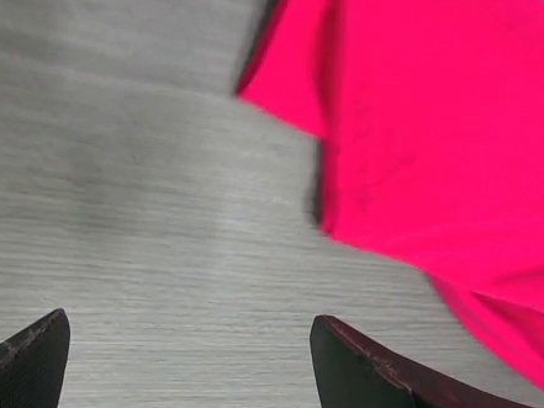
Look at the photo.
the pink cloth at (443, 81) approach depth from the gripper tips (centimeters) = 11.9
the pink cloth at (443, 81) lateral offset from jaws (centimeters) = 11.2 to the right
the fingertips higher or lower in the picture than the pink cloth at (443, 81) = lower
